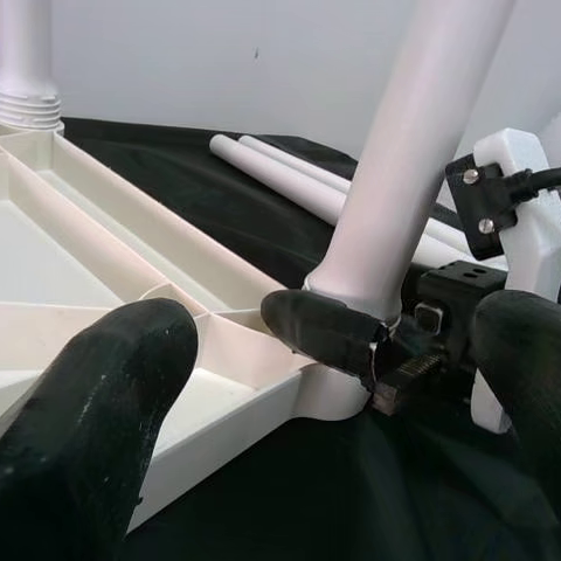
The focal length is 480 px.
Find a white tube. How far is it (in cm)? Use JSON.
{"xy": [448, 52], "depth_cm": 18.2}
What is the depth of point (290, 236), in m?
0.43
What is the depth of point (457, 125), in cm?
19.2
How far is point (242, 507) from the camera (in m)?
0.18
